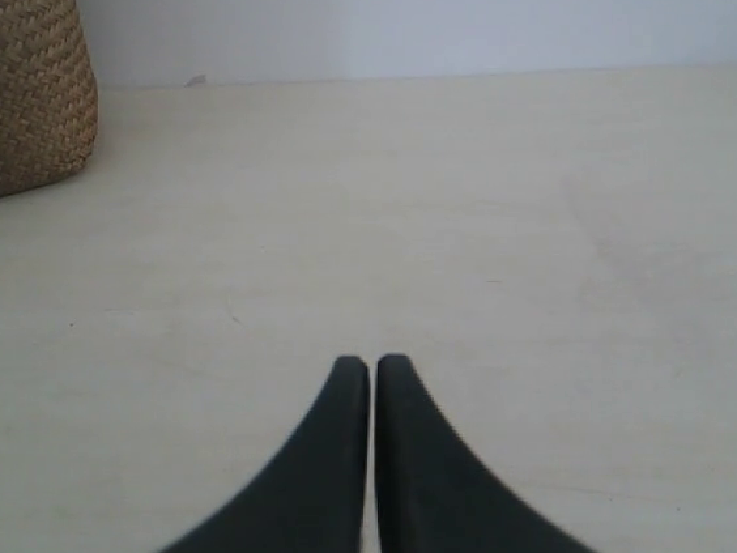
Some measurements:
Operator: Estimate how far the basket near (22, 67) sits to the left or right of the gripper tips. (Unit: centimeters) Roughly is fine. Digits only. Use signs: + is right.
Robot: -25
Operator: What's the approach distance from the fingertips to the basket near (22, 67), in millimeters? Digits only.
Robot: 372
